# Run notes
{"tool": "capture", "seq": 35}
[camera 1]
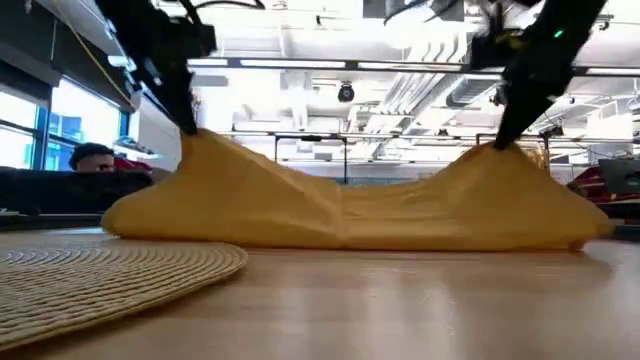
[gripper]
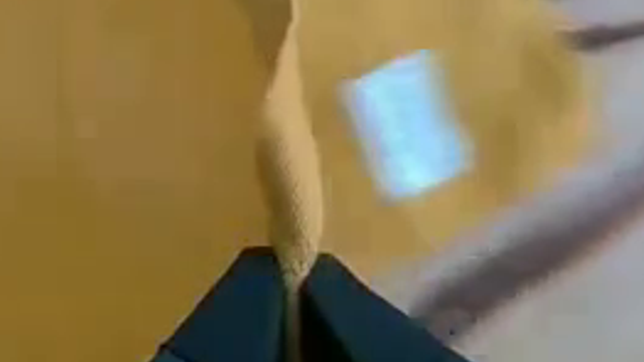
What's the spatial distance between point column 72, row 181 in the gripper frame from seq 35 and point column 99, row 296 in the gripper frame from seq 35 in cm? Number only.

3.3

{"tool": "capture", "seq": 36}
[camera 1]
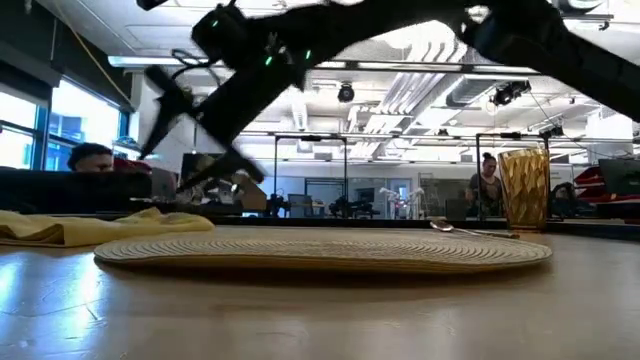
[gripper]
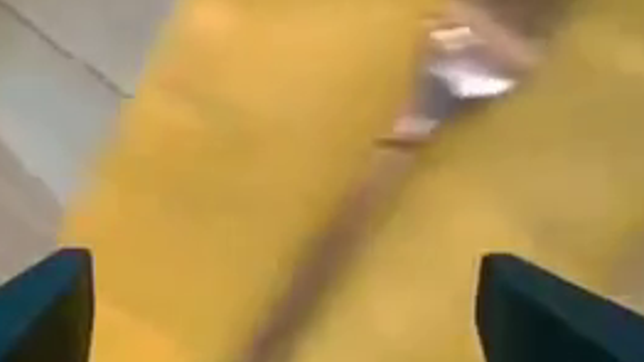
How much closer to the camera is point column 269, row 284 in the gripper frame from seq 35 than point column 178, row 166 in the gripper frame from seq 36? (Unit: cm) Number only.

11.6

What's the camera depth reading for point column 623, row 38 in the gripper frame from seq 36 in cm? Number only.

15.1

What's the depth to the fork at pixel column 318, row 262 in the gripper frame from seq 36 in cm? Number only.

18.6

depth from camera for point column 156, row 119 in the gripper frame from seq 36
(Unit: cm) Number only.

21.2

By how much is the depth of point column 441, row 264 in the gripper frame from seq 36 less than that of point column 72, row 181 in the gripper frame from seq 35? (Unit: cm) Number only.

5.0

